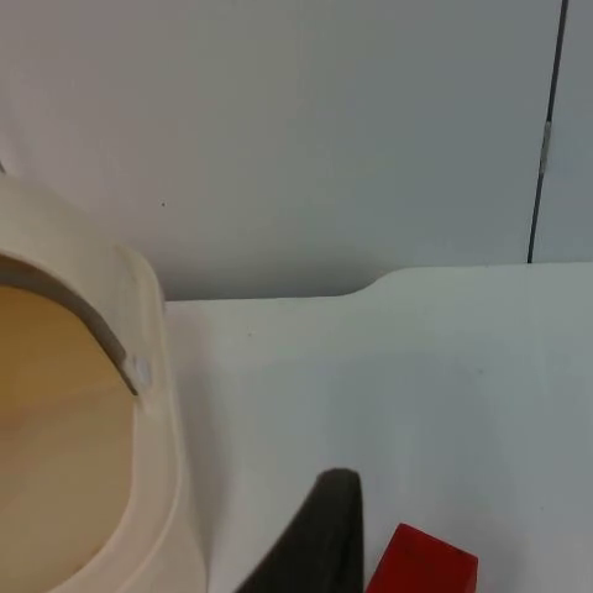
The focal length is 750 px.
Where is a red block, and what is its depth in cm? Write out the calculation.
Location: (420, 570)
Edges: (381, 558), (477, 558)
Size in the image = 477 - 381 = 96 px
True size ~ 5.4 cm
Distance = focal length * true size / size in the image = 750 * 5.4 / 96 = 42.2 cm
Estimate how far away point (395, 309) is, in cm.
61.1
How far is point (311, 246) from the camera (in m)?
0.62
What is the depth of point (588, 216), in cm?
59.4
